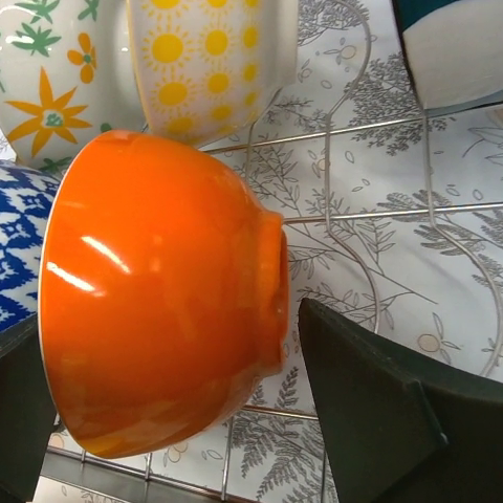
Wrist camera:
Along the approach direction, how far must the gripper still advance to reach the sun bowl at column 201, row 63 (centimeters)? 6.4 cm
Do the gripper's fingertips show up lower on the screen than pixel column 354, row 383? no
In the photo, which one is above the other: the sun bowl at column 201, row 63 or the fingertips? the sun bowl at column 201, row 63
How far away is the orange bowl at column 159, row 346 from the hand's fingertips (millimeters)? 46 mm
